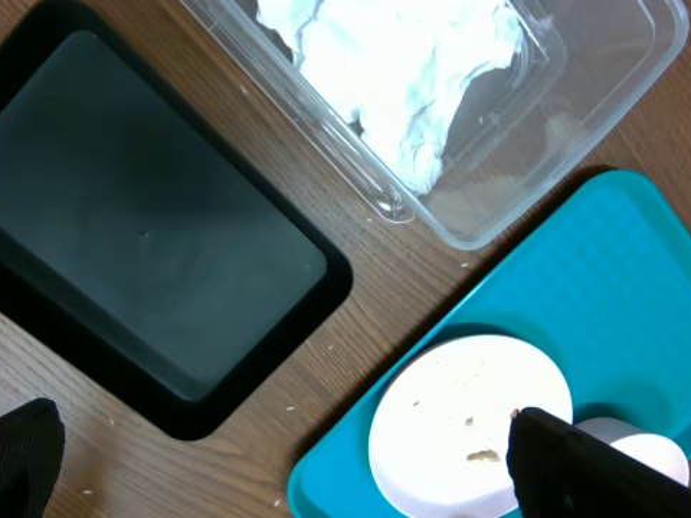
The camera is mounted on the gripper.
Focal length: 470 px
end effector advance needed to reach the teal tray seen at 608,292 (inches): 11
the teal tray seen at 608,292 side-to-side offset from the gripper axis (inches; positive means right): 11
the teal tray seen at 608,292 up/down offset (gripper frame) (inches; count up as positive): -5
